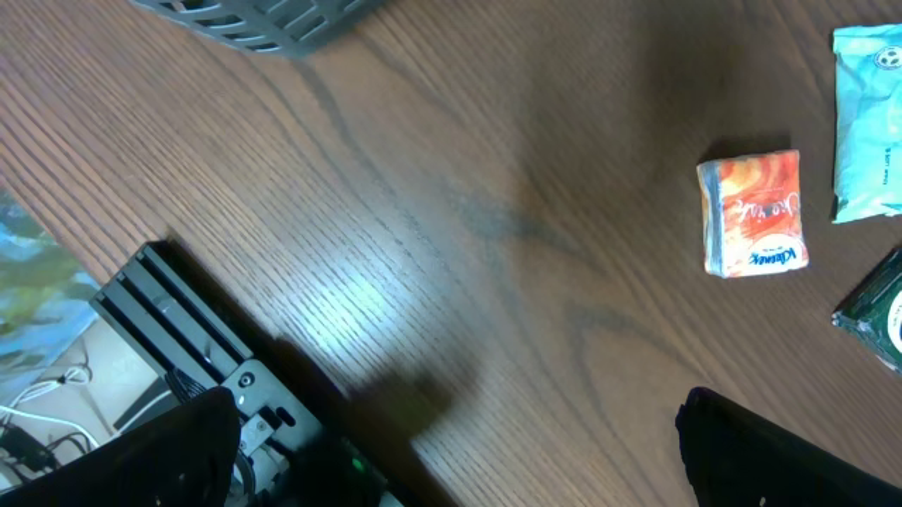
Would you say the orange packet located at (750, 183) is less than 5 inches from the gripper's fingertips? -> No.
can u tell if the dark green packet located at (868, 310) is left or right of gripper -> Right, judging by the image.
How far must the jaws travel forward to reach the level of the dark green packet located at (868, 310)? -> 6.8 inches.
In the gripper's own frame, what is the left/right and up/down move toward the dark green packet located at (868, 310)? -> Shift 10.3 inches right and 3.4 inches down.
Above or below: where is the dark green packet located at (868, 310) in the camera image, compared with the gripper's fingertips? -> The dark green packet located at (868, 310) appears above the gripper's fingertips in the camera image.
